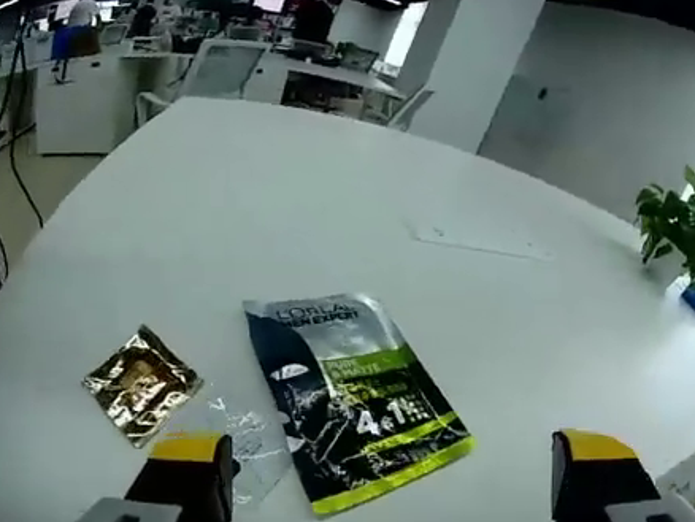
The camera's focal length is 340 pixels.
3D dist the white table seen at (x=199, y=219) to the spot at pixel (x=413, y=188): 363 mm
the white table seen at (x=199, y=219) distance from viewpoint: 327 mm
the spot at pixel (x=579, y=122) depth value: 2319 mm
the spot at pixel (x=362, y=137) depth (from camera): 750 mm
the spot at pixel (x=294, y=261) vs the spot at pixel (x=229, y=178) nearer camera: the spot at pixel (x=294, y=261)
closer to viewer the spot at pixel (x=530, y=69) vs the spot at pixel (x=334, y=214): the spot at pixel (x=334, y=214)
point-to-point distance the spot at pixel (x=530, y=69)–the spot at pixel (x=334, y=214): 3748 mm
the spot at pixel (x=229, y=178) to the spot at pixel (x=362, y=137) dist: 424 mm
